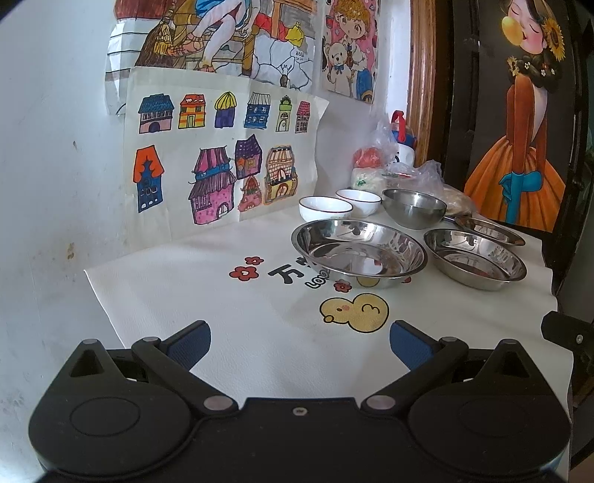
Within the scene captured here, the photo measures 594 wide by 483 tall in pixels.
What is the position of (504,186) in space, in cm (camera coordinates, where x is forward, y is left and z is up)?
(88.1, -84.0, 28.9)

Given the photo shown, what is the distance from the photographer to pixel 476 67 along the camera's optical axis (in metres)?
0.67

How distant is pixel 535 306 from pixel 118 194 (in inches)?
24.20

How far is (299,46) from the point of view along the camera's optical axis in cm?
41.7

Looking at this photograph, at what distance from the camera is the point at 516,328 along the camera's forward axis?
28.5cm

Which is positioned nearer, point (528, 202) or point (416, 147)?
point (416, 147)

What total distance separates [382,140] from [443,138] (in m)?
0.35

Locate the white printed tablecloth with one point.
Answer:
[222, 297]

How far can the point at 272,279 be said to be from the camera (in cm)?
33.5

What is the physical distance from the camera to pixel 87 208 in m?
0.26

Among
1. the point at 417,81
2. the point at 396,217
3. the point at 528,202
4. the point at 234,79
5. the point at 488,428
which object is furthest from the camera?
the point at 528,202

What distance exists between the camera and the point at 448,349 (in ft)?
0.27

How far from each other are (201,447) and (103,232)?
34.2 cm

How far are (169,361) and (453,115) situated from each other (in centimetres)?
106.6

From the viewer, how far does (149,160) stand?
12.10 inches

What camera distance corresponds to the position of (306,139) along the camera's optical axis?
52.1 centimetres

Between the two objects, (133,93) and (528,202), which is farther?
(528,202)

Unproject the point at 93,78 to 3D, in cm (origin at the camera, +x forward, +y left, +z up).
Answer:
(20.4, 23.9, 20.7)
